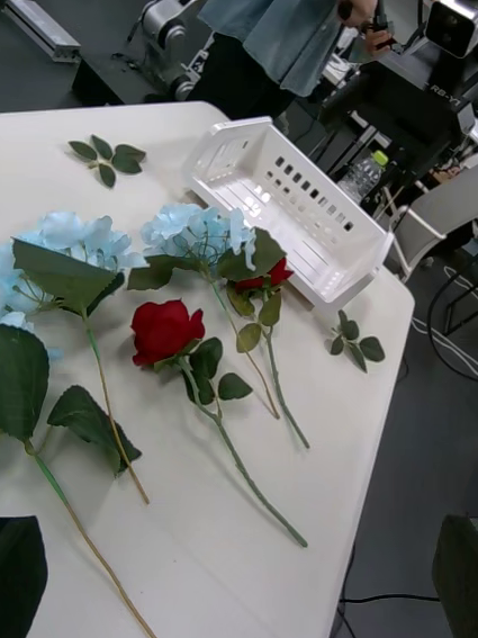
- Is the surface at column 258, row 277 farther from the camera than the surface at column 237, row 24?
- Nope.
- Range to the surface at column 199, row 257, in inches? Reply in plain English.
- In this image, the depth of the surface at column 199, row 257 is roughly 24.1 inches.
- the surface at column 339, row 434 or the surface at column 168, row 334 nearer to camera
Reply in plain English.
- Between the surface at column 339, row 434 and the surface at column 168, row 334, the lens is nearest to the surface at column 168, row 334.
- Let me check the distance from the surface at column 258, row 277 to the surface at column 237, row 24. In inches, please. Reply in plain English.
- distance from the surface at column 258, row 277 to the surface at column 237, row 24 is roughly 38.8 inches
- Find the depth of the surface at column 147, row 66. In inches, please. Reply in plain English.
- The surface at column 147, row 66 has a depth from the camera of 88.8 inches.
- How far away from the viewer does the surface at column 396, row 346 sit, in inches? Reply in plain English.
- Along the camera's viewing axis, the surface at column 396, row 346 is 34.5 inches out.
